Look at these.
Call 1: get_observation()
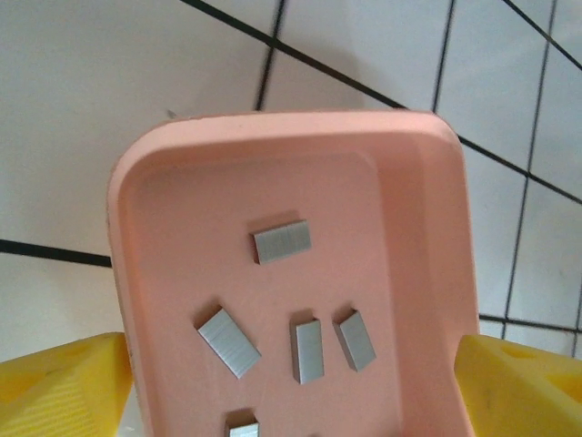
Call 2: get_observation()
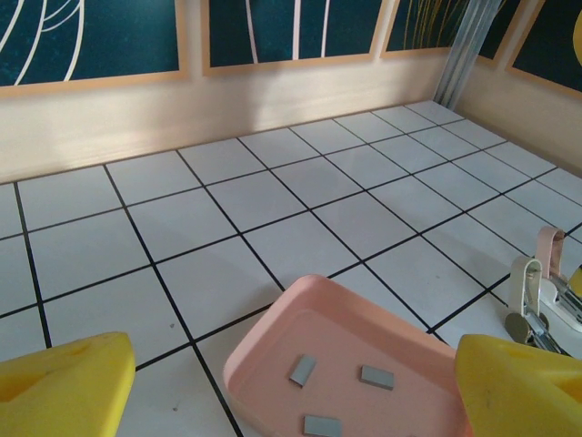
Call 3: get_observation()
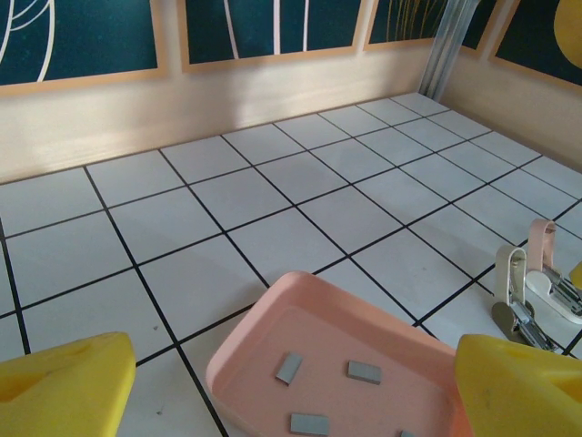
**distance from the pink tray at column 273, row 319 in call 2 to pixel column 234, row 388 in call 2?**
6.0 cm

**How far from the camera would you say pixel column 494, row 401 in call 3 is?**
7.7 cm

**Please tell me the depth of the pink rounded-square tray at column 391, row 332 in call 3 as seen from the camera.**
29.9 cm

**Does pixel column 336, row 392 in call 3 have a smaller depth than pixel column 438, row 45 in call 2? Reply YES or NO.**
YES

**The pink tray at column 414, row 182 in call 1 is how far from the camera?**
15.6 cm

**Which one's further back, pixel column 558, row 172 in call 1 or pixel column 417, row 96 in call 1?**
pixel column 558, row 172 in call 1

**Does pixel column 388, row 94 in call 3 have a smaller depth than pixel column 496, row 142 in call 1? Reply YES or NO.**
NO

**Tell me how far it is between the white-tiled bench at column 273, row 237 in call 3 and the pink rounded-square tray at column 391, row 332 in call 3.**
17.0 cm

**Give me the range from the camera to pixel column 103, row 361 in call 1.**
8.1 cm

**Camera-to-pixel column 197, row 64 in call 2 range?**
47.7 cm

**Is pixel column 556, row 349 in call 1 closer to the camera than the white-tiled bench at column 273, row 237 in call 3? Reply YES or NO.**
YES

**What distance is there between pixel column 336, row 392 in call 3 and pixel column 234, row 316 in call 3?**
11.0 cm

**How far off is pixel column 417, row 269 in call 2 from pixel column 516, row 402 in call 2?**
35.0 cm

